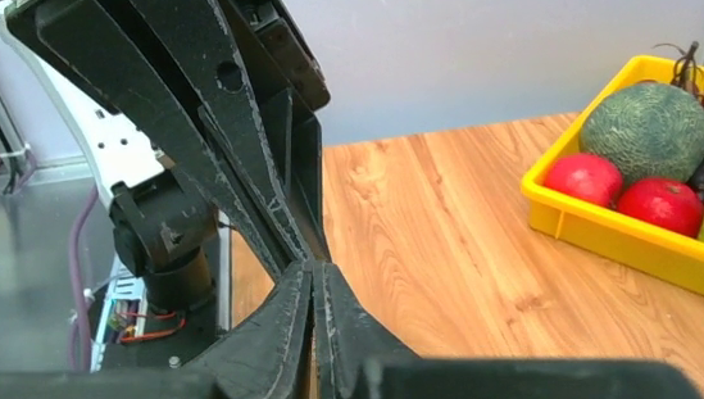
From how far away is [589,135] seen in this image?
2.010 feet

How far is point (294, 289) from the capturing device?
0.12m

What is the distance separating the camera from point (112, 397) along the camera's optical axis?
0.106 feet

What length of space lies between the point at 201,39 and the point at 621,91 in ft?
1.83

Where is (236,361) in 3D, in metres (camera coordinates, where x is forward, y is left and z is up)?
(0.080, 0.017, -0.024)

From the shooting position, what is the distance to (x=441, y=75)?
0.79 meters

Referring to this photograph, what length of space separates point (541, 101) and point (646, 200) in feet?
1.10

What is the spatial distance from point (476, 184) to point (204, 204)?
13.83 inches

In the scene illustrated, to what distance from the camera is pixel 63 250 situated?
61.0 cm

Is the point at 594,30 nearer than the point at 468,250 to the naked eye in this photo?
No

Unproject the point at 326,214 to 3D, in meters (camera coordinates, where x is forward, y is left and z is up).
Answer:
(0.648, 0.031, -0.018)

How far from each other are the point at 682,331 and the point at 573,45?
0.45 m

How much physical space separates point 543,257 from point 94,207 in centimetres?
53.3

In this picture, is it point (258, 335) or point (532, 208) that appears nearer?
point (258, 335)

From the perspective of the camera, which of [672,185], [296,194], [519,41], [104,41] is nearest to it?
[104,41]

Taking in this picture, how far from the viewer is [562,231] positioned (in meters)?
0.58

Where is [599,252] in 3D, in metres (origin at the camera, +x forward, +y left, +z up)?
(0.568, -0.248, -0.053)

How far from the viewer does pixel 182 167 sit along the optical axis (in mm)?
175

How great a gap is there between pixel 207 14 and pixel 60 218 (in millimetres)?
602

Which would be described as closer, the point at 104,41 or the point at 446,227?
the point at 104,41

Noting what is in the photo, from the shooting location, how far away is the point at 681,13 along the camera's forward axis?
2.618 feet

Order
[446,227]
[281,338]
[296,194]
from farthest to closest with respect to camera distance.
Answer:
1. [446,227]
2. [296,194]
3. [281,338]

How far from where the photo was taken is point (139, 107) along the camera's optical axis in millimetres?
167
